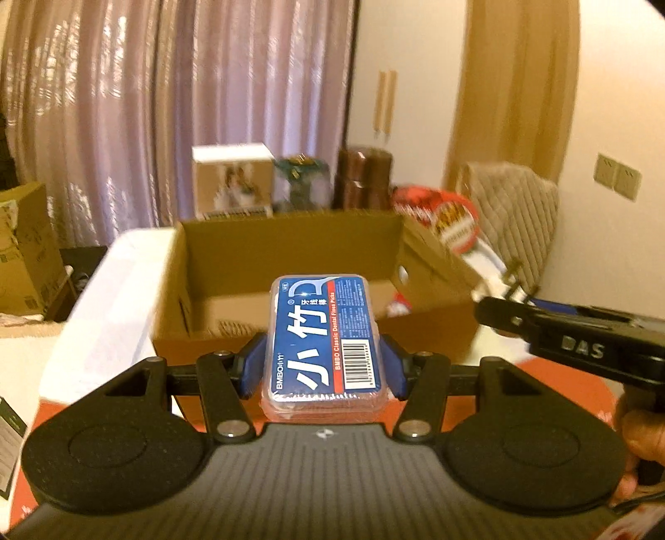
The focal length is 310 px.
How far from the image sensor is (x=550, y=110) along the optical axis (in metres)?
0.66

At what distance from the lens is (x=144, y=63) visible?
972 millimetres

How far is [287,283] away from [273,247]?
0.27 m

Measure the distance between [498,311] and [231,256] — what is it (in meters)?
0.34

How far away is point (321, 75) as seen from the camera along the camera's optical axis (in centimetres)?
124.0

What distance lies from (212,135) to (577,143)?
4.787ft

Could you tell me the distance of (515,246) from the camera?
2.570 ft

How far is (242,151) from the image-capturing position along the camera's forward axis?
1.617ft

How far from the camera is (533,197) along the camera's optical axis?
72.8 cm

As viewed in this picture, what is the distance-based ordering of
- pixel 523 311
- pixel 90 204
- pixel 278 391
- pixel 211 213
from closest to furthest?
pixel 278 391
pixel 523 311
pixel 211 213
pixel 90 204

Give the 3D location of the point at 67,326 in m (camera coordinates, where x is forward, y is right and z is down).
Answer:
(0.332, -0.379, 0.092)

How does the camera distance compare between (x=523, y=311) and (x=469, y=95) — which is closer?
(x=523, y=311)

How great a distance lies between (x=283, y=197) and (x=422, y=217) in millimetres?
288

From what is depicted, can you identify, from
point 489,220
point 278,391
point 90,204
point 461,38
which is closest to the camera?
point 278,391

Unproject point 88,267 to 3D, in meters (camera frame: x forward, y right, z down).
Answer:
(1.147, -1.107, 0.016)

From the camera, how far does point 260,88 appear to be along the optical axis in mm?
1183

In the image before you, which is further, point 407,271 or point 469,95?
point 469,95

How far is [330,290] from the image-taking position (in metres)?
0.16

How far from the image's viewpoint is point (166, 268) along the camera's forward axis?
27.9 centimetres

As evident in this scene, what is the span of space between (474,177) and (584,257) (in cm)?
51.4

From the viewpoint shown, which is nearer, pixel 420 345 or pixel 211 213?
pixel 420 345

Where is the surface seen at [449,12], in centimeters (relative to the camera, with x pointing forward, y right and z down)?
(54.3, 31.5, -63.8)

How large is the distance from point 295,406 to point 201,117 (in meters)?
1.38
